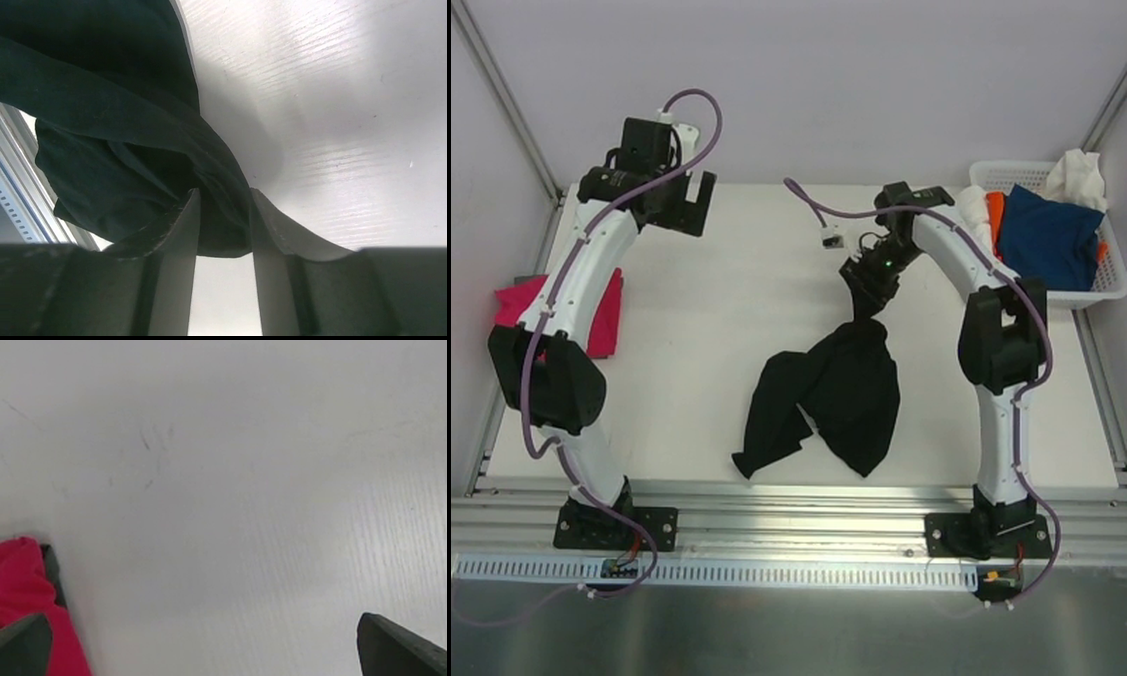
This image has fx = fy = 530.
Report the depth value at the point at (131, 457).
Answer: 0.385 m
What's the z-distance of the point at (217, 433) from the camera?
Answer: 0.376 m
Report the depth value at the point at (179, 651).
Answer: 0.381 m
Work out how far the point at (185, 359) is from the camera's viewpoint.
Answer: 0.378 m
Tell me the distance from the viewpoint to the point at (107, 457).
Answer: 0.387 m
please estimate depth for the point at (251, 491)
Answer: 0.373 m
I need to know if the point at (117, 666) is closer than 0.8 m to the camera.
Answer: yes
